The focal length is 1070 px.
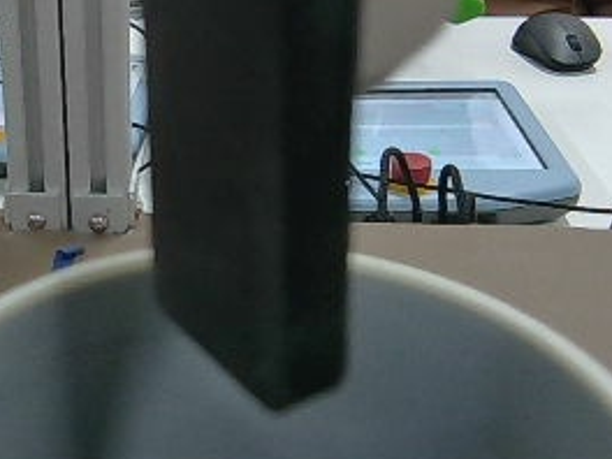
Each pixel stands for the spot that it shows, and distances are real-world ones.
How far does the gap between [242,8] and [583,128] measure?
912 millimetres

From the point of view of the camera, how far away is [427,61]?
1.117 metres

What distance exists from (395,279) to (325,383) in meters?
0.019

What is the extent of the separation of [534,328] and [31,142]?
0.422 m

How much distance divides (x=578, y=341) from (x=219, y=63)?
1.367 feet

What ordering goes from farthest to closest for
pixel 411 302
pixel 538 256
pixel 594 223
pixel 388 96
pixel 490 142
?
1. pixel 388 96
2. pixel 490 142
3. pixel 594 223
4. pixel 538 256
5. pixel 411 302

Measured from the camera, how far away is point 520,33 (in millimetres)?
1154

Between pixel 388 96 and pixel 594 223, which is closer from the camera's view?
pixel 594 223

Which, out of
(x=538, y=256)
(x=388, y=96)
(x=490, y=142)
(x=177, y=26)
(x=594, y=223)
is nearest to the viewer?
(x=177, y=26)

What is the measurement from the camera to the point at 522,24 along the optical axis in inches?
45.63

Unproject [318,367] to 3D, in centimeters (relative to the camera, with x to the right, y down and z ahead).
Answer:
(0.1, 1.7, 13.4)

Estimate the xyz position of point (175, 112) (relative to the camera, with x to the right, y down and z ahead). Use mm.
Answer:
(-15, -13, 121)

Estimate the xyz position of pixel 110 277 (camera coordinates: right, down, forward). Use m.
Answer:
(-0.027, 0.007, 0.146)

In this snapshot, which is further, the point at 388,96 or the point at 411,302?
the point at 388,96

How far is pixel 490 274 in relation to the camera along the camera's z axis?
55.0 cm

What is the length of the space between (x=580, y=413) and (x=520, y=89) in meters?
0.954

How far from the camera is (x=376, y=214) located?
735mm

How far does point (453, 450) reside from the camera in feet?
0.492

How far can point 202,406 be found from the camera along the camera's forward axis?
152mm

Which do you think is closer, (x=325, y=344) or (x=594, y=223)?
(x=325, y=344)

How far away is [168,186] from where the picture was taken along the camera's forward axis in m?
0.129

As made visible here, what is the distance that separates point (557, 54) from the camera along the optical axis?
3.626 feet
